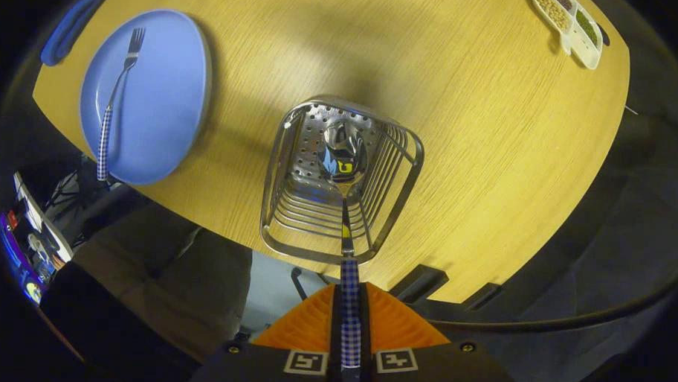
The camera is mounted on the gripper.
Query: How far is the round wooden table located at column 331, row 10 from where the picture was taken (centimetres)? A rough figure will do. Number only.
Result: 16
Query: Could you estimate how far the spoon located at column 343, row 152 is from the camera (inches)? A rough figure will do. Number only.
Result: 7
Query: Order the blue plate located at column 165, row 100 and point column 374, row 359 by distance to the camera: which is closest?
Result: point column 374, row 359
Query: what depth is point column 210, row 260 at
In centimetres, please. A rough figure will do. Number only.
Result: 41
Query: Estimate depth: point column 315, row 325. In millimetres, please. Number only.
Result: 92
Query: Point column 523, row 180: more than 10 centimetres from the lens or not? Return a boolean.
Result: True
